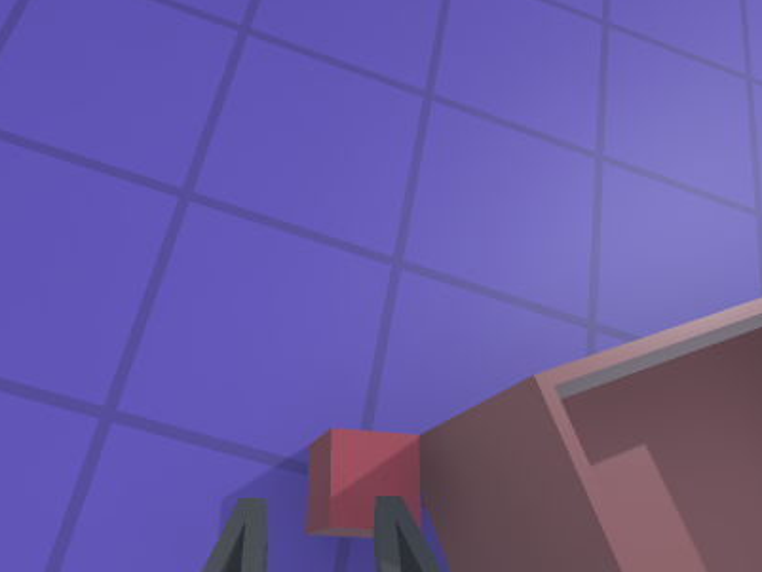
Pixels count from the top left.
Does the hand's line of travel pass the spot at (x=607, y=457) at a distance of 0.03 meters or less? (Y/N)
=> N
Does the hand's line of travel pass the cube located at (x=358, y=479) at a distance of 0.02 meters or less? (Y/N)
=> Y
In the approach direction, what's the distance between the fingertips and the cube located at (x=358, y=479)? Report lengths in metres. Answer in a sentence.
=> The along-axis distance from the fingertips to the cube located at (x=358, y=479) works out to 0.010 meters.
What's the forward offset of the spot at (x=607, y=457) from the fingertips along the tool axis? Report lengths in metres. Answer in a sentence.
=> To be level with the spot at (x=607, y=457), the gripper must still advance 0.034 meters.
